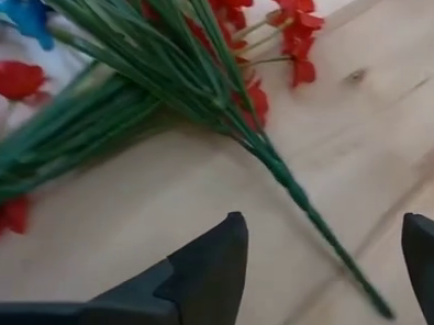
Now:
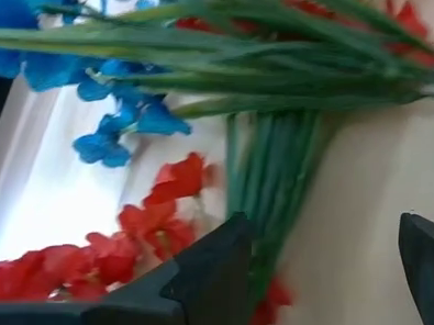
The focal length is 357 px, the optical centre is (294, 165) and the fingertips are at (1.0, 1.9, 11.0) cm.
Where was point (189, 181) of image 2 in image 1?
[16, 85]
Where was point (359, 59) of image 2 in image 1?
[202, 80]
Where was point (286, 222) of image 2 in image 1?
[78, 156]
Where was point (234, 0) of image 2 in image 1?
out of view
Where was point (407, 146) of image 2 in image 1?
[203, 168]
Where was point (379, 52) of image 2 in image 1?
[219, 86]
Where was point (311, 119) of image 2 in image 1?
[150, 102]
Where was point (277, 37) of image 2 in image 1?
[161, 31]
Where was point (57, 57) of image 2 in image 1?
out of view
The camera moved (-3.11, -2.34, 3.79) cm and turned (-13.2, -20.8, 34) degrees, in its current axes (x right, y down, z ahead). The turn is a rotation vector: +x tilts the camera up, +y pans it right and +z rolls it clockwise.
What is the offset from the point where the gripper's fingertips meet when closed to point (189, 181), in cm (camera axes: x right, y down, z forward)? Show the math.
Match in image 1: (16, 85)
Lens distortion: small
Without the rotation = (16, 85) rotated by (13.2, 20.8, -34) degrees = (156, 134)
Parallax in y = 134 − 181 = -47 px
Pixels from centre = 134 − 165 = -31 px
Depth = (focal length × move down − pixels from centre × move ahead) / parallax = (357 × (-2.34) − (-31) × 3.79) / (-47) = (-835.38 − (-117.49)) / (-47) = -717.89 / (-47) = 15.3 cm
Right of the camera = (x − centre x) × depth / focal length = (189 − 294) × 15.3 / 357 = -4.5 cm
Down from the camera = (y − centre y) × depth / focal length = (181 − 165) × 15.3 / 357 = 0.7 cm
From the fingertips = (right, down, depth) − fingertips = (-4.5, 0.7, 15.3) − (1.0, 1.9, 11.0) = (-5.5, -1.2, 4.3) cm
Between the fingers? no
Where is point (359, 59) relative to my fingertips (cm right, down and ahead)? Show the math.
Match in image 1: (202, 80)
Lens distortion: small
Without the rotation = (202, 80) rotated by (13.2, 20.8, -34) degrees = (269, 29)
Parallax in x = 269 − 359 = -90 px
Pixels from centre = 269 − 294 = -25 px
Depth = (focal length × move right − pixels from centre × move ahead) / parallax = (357 × (-3.11) − (-25) × 3.79) / (-90) = (-1110.27 − (-94.75)) / (-90) = -1015.52 / (-90) = 11.3 cm
Right of the camera = (x − centre x) × depth / focal length = (359 − 294) × 11.3 / 357 = 2.1 cm
Down from the camera = (y − centre y) × depth / focal length = (59 − 165) × 11.3 / 357 = -3.4 cm
From the fingertips = (right, down, depth) − fingertips = (2.1, -3.4, 11.3) − (1.0, 1.9, 11.0) = (1.1, -5.3, 0.3) cm
Between the fingers? no
